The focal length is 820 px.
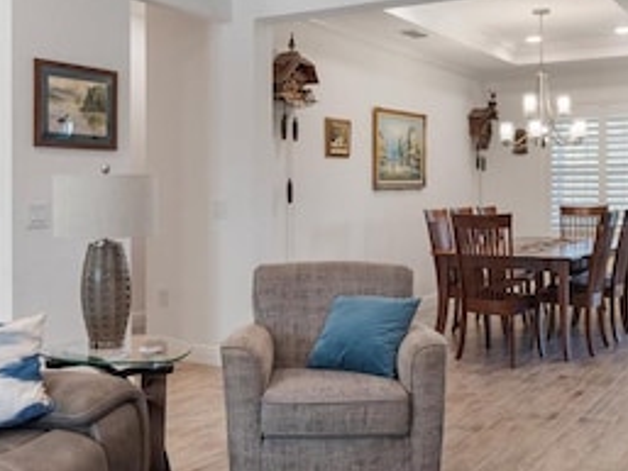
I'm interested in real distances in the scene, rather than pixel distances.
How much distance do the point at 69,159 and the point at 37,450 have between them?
6.99ft

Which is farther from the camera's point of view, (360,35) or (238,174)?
(360,35)

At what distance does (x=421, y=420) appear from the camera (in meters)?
2.93

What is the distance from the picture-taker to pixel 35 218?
159 inches

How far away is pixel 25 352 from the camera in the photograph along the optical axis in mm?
2632

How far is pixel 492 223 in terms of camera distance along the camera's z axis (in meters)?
5.77

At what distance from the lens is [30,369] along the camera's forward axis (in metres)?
2.61

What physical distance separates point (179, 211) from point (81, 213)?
101 inches

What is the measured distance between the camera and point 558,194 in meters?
8.67

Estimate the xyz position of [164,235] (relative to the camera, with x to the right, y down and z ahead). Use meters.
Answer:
(-1.02, -0.01, 5.72)

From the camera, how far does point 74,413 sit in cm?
256

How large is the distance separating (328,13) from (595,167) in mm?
4506

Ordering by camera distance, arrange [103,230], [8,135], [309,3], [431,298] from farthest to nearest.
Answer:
[431,298] → [309,3] → [8,135] → [103,230]

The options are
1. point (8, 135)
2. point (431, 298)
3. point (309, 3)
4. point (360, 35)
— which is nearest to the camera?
point (8, 135)

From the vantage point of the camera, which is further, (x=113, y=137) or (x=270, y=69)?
(x=270, y=69)

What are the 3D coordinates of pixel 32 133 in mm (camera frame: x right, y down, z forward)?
(-1356, -501, 4006)

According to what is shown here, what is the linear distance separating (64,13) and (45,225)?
1.08 meters

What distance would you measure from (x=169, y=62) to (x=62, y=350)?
3.01 metres

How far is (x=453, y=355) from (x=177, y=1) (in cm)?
299

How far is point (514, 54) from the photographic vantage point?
8263 mm

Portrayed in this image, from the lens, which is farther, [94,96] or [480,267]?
[480,267]

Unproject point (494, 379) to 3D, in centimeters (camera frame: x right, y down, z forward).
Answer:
(111, 87, 503)

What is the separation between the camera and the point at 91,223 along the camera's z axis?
10.0ft
